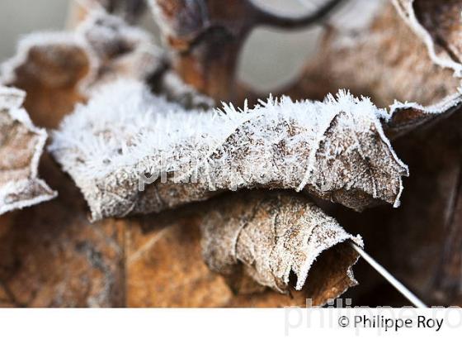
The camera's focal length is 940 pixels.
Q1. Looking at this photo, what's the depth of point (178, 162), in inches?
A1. 6.7 inches

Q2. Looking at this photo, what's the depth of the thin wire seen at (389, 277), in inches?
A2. 6.4 inches

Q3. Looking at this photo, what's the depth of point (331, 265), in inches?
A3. 6.7 inches

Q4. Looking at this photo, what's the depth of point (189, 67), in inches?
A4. 8.7 inches

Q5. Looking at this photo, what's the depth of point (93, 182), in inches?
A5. 7.1 inches

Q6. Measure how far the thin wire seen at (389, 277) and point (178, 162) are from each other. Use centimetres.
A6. 4.3 centimetres

